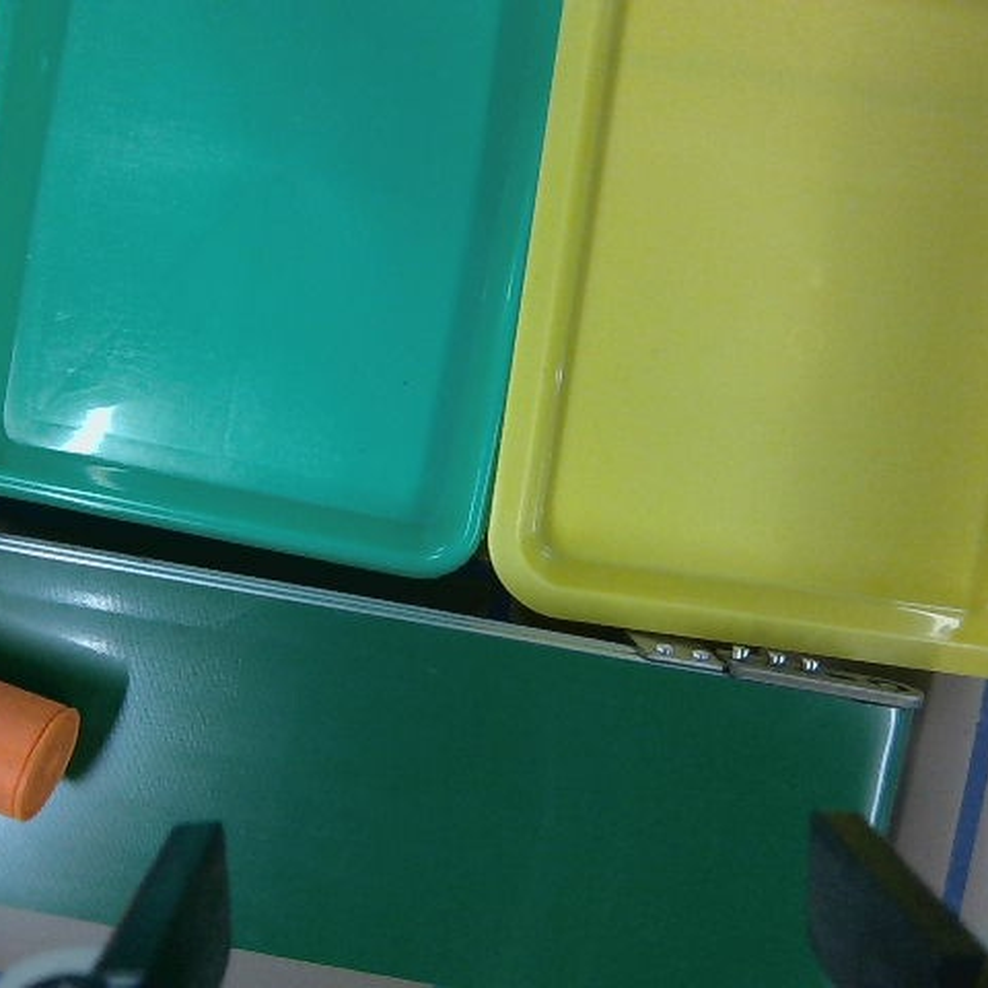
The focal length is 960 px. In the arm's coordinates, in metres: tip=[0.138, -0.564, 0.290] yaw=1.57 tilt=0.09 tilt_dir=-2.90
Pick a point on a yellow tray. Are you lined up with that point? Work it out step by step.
Yellow tray: at (799, 420)
Going straight down, the gripper lands at: (485, 624)
Error right in the image ≈ 0.147 m
Error up in the image ≈ 0.081 m
Image right, in the arm's axes = (cos(yaw), sin(yaw)) = (cos(1.57), sin(1.57)) = (0.001, 1.000)
Image up, in the arm's axes = (-sin(yaw), cos(yaw)) = (-1.000, 0.001)
Move = error right * image right + error up * image up = 0.147 * (0.001, 1.000) + 0.081 * (-1.000, 0.001) = (-0.081, 0.147) m
New position = tip + move = (0.138, -0.564) + (-0.081, 0.147) = (0.057, -0.417) m
Length of the move = sqrt((-0.081)^2 + 0.147^2) = 0.168 m
Lined up (within 0.02 m)? 0.168 >= 0.02, so no
